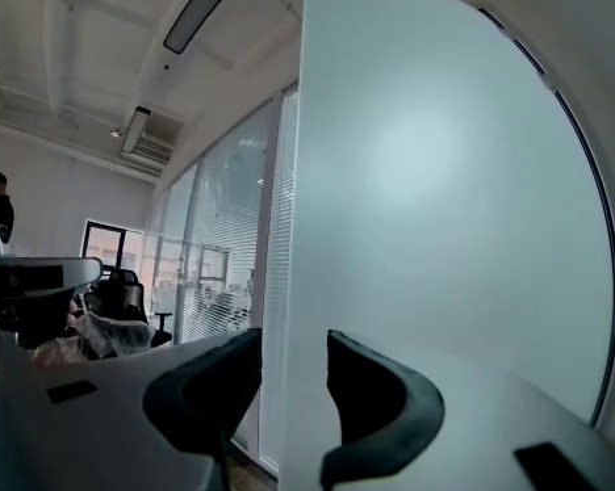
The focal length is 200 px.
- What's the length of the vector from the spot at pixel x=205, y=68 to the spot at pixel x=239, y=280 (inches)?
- My estimate is 113.9 in.
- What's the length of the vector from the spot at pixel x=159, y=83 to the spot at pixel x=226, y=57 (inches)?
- My estimate is 46.3 in.
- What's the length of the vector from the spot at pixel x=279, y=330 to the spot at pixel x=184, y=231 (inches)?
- My estimate is 60.5 in.
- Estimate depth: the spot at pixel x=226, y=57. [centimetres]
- Close to 180.6 cm.
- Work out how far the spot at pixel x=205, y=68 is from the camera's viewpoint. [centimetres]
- That's 191.6 cm.
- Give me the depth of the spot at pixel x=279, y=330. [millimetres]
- It's roughly 893 mm from the lens.
